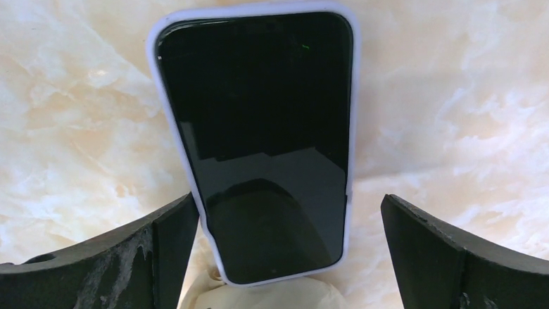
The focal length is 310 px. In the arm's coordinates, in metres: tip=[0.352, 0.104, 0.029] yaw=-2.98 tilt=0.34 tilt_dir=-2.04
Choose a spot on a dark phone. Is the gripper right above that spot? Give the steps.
Dark phone: pixel (255, 71)
Where the gripper would land: (289, 199)
Error right in the picture ≈ -0.012 m
Error up in the picture ≈ 0.064 m
Picture right, in the arm's axes = (cos(yaw), sin(yaw)) = (cos(-2.98), sin(-2.98)) = (-0.987, -0.161)
Picture up, in the arm's axes = (-sin(yaw), cos(yaw)) = (0.161, -0.987)
Move = error right · picture right + error up · picture up = -0.012 · (-0.987, -0.161) + 0.064 · (0.161, -0.987) = (0.022, -0.061) m
New position = tip + move = (0.352, 0.104) + (0.022, -0.061) = (0.374, 0.043) m
Distance to move = √(0.022² + (-0.061)²) = 0.065 m
Lined up (within 0.02 m)? 0.065 ≥ 0.02, so no
